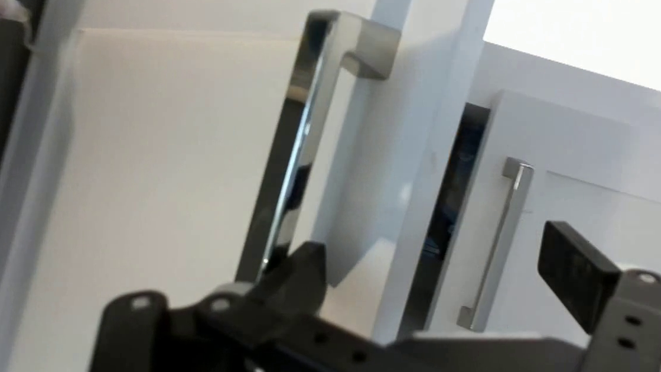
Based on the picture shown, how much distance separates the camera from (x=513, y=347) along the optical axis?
3.59 inches

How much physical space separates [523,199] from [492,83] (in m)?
0.10

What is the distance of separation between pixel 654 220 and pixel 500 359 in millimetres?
373

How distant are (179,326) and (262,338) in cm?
2.2

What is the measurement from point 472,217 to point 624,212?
13.2 centimetres

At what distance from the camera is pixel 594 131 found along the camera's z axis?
1.207ft

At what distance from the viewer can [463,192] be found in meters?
0.38

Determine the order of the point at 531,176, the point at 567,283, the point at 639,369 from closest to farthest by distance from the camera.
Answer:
the point at 639,369
the point at 567,283
the point at 531,176

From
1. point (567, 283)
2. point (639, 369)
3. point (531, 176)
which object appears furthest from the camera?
point (531, 176)

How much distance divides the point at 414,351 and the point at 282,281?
4.7cm

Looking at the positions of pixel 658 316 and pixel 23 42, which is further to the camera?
pixel 23 42

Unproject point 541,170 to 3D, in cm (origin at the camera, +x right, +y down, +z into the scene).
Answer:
(18.2, -1.4, 36.9)

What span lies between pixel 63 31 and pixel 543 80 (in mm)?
408

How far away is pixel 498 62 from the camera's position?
0.37 m

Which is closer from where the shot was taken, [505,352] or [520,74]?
[505,352]

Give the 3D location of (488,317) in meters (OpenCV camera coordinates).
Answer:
(0.135, 0.113, 0.369)

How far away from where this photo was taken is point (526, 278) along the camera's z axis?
1.231 feet

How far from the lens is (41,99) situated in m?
0.39

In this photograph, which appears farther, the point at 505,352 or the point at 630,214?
the point at 630,214

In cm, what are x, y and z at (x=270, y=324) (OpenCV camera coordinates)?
(-1.3, 3.1, 9.7)

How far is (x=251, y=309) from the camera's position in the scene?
0.339 ft

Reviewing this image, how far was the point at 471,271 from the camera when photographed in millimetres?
368

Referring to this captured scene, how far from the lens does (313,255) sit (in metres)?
0.14
